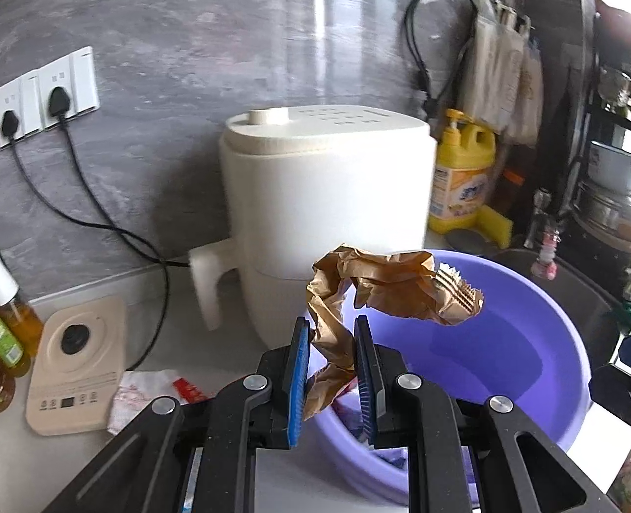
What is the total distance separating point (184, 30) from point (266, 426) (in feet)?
1.355

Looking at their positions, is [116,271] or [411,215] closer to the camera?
[411,215]

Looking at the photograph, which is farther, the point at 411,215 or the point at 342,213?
the point at 411,215

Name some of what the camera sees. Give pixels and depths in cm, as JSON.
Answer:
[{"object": "cream-white cooker", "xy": [325, 181], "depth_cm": 21.3}, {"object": "wall tiles", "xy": [330, 33], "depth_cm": 34.6}, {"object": "crumpled paper", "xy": [379, 289], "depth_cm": 12.3}, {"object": "grey marbled wall", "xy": [158, 23], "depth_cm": 25.2}]

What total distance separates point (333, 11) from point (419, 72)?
0.599 ft

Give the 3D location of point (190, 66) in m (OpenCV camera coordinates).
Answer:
(-0.162, -0.239, 0.304)

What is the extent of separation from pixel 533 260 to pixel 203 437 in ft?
1.999

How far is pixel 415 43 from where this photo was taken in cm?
38.6

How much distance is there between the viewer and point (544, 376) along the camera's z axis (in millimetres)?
165

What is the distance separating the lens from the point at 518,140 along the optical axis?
1.629 ft

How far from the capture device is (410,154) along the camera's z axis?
0.762ft

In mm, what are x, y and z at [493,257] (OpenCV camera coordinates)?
(339, 3, 506)

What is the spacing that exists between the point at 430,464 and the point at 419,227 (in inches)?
10.38

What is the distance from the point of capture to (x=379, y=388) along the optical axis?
2.97 inches

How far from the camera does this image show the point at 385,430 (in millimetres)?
65

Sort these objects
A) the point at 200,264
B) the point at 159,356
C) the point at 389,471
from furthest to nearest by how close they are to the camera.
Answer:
the point at 159,356 > the point at 200,264 > the point at 389,471

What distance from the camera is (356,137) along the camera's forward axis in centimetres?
20.5

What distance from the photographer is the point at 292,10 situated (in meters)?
0.308
